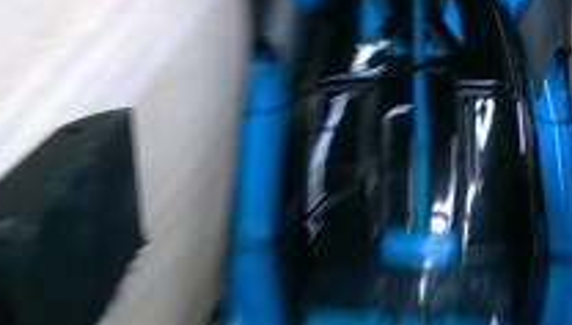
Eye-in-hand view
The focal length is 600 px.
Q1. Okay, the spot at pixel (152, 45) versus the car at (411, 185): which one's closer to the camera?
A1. The car at (411, 185)

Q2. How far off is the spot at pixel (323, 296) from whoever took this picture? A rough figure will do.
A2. About 102mm

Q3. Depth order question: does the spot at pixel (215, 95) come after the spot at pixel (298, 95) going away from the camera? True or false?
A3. True

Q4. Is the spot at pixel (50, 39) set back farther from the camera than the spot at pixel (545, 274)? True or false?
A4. True

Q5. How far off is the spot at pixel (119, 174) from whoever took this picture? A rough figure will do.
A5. About 87mm

